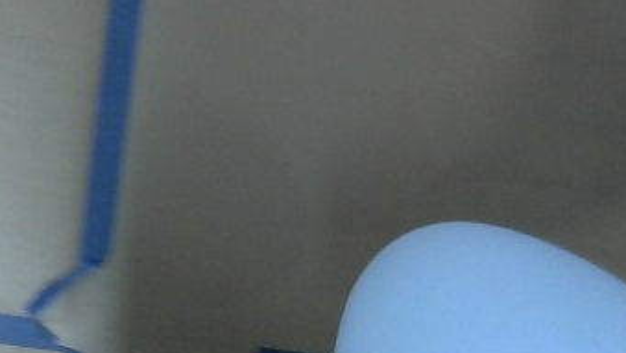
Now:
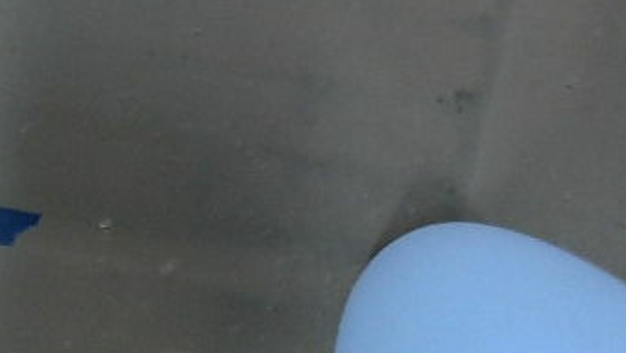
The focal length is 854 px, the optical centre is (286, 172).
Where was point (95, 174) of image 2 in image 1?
hidden
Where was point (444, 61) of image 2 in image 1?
out of view
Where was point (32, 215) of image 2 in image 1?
out of view
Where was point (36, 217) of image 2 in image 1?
out of view
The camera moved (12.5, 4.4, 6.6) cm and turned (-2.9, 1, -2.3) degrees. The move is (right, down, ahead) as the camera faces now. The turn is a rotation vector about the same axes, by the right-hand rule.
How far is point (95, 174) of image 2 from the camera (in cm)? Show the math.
Same point in image 1: hidden, so can't triangulate
Depth by eye ≈ 21.8 cm
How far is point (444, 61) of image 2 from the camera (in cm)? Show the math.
Same point in image 1: out of view, so can't triangulate
Depth by eye ≈ 21.4 cm
